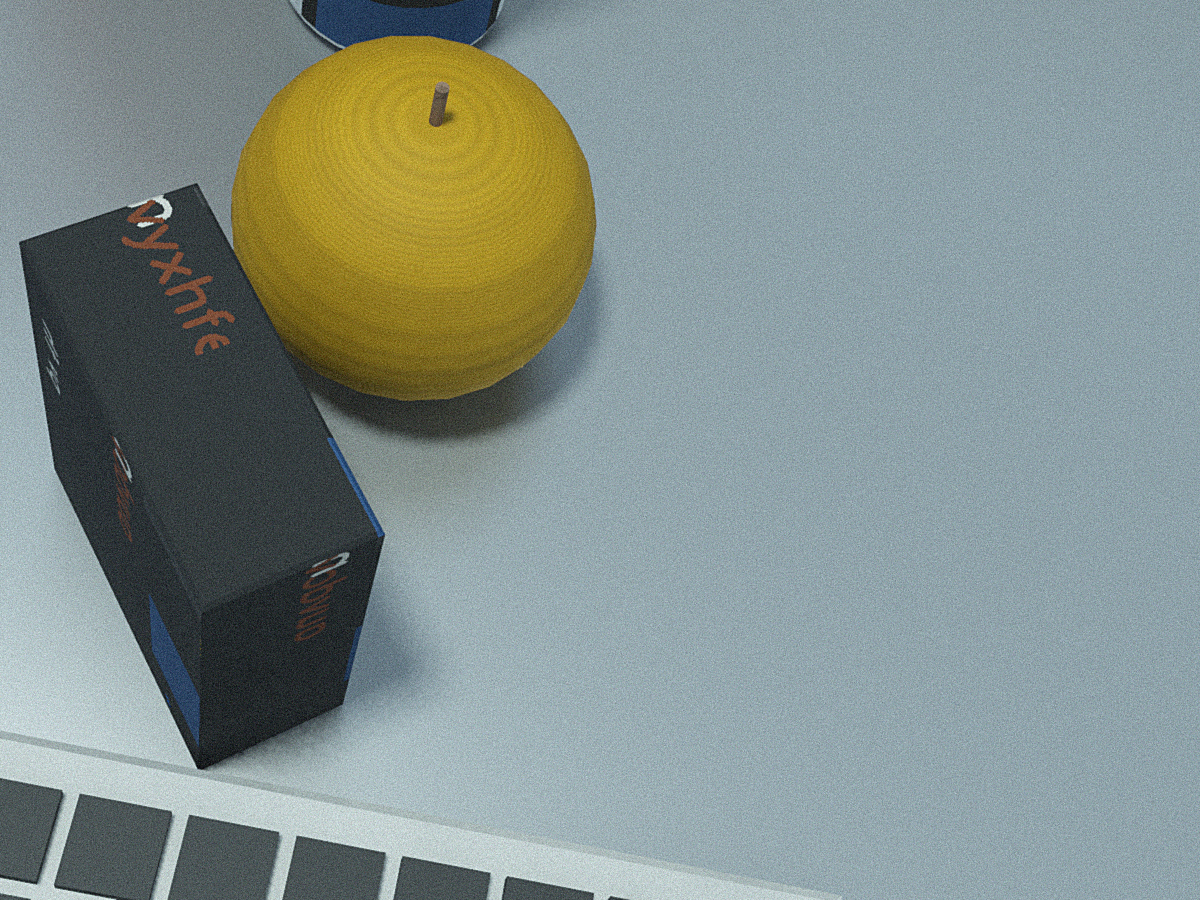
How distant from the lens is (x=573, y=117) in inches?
16.32

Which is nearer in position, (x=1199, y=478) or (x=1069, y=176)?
(x=1199, y=478)

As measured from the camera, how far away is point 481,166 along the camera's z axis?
1.065 ft

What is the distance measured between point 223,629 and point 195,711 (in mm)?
40

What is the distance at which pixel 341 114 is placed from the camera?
32.5cm

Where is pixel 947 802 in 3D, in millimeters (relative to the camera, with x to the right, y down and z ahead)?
(70, 71, 359)

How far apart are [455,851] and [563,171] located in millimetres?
127

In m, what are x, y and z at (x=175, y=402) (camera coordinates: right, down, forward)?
(-0.064, -0.007, 0.270)

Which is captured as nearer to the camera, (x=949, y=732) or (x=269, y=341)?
(x=269, y=341)

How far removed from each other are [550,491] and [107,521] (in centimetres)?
9.7

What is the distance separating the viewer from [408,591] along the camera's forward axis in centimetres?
35.5

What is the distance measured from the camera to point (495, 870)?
0.321m

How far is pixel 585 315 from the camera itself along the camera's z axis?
0.392m

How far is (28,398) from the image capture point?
0.357 metres

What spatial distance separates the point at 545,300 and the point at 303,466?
0.082 metres

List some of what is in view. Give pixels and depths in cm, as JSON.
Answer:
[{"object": "box", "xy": [200, 471], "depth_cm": 26.6}]

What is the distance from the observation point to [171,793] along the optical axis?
0.315 meters

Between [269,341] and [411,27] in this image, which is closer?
[269,341]
